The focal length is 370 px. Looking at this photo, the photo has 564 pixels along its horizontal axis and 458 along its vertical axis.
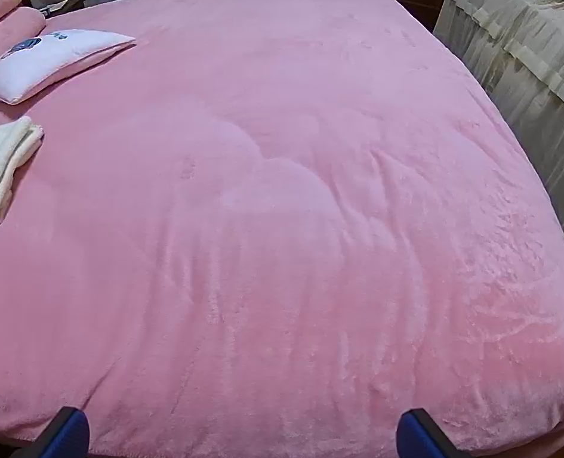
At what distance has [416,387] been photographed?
0.392 m

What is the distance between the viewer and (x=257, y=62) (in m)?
0.837

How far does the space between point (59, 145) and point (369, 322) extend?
0.674 m

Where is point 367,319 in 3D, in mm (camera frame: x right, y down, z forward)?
(106, 108, 433)

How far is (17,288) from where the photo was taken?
0.444 metres

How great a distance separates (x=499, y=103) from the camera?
4.422 ft

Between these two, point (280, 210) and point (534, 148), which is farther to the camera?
point (534, 148)

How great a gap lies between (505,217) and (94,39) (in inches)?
43.74

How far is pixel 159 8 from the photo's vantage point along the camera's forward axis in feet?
3.996

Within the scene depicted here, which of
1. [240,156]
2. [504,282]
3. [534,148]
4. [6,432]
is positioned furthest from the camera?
[534,148]

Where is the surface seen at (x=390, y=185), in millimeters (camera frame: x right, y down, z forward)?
(174, -75, 577)

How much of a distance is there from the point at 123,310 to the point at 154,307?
0.043 metres

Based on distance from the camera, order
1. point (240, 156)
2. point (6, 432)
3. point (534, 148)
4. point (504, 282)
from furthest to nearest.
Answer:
point (534, 148)
point (240, 156)
point (504, 282)
point (6, 432)

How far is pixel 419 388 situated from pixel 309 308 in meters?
0.171

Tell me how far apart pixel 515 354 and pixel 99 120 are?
2.827 ft

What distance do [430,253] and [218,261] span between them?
0.976ft

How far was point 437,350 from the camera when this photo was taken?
0.413 m

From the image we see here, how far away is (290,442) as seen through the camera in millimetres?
371

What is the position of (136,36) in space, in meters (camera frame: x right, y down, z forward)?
(-0.444, -0.661, 1.025)

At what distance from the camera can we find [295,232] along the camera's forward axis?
50.8 cm

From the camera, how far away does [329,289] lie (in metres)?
0.457

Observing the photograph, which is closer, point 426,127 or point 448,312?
point 448,312
